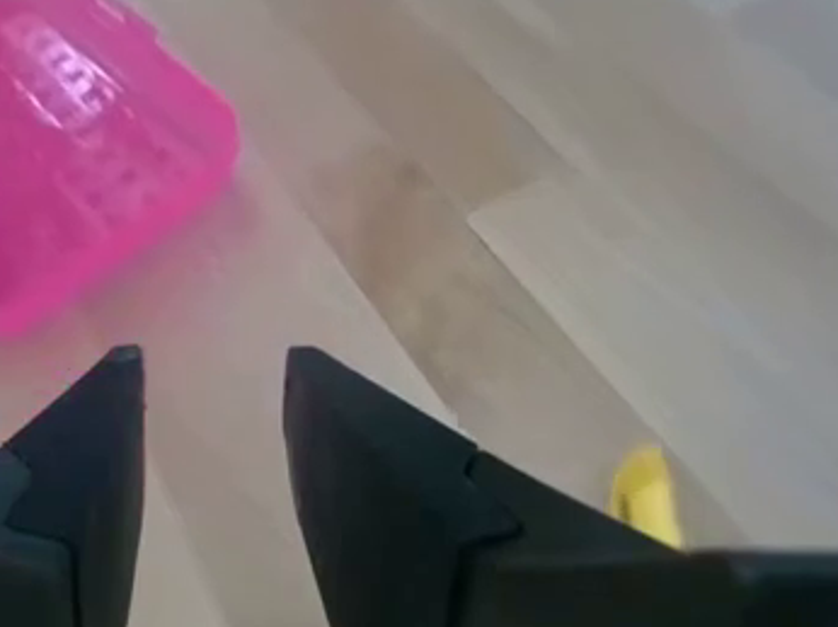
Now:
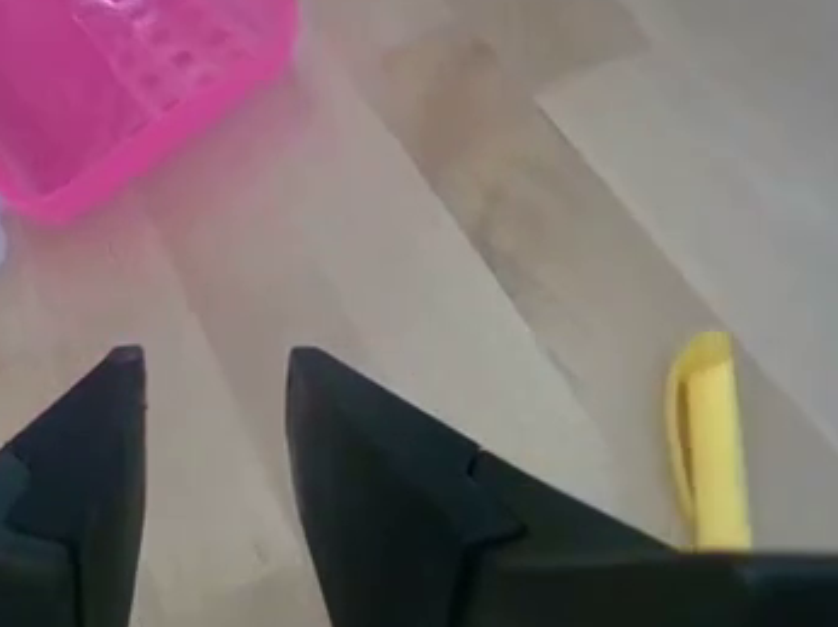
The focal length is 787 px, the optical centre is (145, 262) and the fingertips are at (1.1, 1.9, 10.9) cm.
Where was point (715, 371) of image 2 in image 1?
[654, 487]
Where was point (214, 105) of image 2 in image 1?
[159, 221]
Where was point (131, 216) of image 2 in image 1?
[75, 331]
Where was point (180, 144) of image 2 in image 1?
[126, 259]
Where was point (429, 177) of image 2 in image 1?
[369, 293]
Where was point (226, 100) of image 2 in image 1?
[171, 217]
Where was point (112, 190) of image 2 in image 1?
[56, 303]
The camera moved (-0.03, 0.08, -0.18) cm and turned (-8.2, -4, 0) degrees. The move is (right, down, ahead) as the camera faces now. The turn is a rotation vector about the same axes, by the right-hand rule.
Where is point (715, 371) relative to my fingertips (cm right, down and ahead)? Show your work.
Same point in image 1: (654, 487)
Lens distortion: small
Without the rotation = (654, 487) rotated by (8.2, 4, 0) degrees = (718, 377)
Disparity in y = 377 − 371 = 6 px, too small to triangulate
Depth by eye ≈ 21.2 cm
Right of the camera ≈ 15.6 cm
Down from the camera ≈ 3.0 cm
From the fingertips = (right, down, depth) − fingertips = (15.6, 3.0, 21.2) − (1.1, 1.9, 10.9) = (14.5, 1.1, 10.3) cm
Between the fingers? no
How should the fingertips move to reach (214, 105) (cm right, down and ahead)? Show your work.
Same point in image 1: (159, 221)
Lens distortion: small
Without the rotation = (159, 221) rotated by (8.2, 4, 0) degrees = (215, 106)
Disparity in x = 215 − 214 = 1 px, too small to triangulate
Depth by eye ≈ 28.5 cm
Right of the camera = (x − centre x) × depth ÷ focal length = (214 − 145) × 28.5 ÷ 787 = 2.5 cm
Down from the camera = (y − centre y) × depth ÷ focal length = (105 − 262) × 28.5 ÷ 787 = -5.7 cm
From the fingertips = (right, down, depth) − fingertips = (2.5, -5.7, 28.5) − (1.1, 1.9, 10.9) = (1.4, -7.6, 17.6) cm
Between the fingers? no
